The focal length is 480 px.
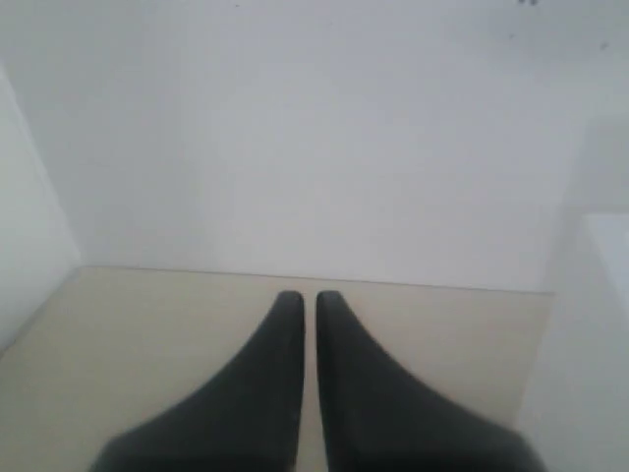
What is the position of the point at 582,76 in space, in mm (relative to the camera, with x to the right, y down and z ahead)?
(237, -121, 430)

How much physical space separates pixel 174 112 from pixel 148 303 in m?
0.251

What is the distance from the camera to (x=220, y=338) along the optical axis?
55.8 centimetres

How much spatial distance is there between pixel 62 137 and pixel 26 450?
326 millimetres

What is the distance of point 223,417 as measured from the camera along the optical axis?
0.218 feet

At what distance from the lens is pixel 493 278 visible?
1.914 feet

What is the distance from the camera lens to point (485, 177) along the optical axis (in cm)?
50.5

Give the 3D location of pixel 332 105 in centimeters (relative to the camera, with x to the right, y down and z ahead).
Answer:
(2.0, -10.8, 48.3)

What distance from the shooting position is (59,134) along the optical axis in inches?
21.83

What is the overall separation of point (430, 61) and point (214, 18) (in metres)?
0.202

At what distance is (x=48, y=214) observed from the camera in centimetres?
61.0

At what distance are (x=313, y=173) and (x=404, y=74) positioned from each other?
0.476 feet

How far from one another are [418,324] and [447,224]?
120 millimetres

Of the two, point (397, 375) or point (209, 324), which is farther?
point (209, 324)

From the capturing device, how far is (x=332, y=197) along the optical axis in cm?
54.9

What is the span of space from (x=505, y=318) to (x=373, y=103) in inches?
11.45

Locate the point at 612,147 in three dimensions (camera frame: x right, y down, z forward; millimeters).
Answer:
(284, -63, 463)

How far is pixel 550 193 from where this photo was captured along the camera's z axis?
503 millimetres

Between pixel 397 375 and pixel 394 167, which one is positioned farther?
pixel 394 167

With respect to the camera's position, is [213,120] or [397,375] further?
[213,120]

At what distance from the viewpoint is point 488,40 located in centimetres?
42.6
